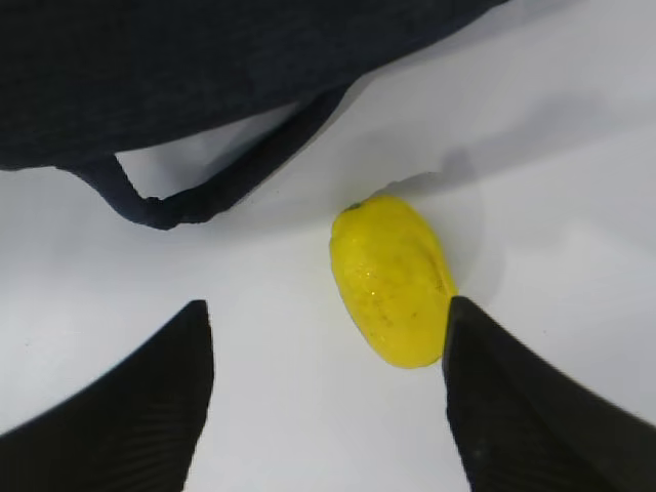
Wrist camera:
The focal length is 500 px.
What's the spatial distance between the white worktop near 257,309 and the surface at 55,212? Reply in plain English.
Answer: 4.2 inches
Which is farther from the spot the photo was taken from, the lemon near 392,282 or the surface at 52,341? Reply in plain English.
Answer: It's the surface at 52,341.
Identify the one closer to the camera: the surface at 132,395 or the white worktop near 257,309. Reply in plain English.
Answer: The surface at 132,395 is closer.
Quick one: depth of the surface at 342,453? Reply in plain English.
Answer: It's roughly 9.6 inches from the lens.
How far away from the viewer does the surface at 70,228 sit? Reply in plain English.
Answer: 9.6 inches from the camera.
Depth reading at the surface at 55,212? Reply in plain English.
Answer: Maybe 9.6 inches.
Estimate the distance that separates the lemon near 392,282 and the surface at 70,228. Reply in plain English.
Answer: Close to 6.3 inches.
